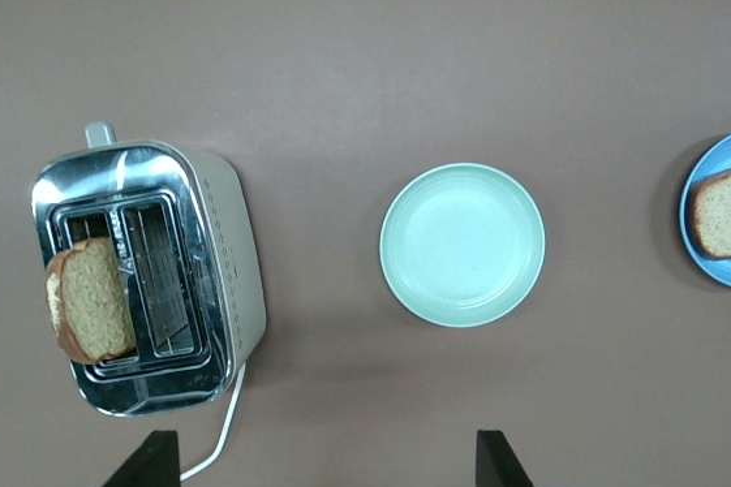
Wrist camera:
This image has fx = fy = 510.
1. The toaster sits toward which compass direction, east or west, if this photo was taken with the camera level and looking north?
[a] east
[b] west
b
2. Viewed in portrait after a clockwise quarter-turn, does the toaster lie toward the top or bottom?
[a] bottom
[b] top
b
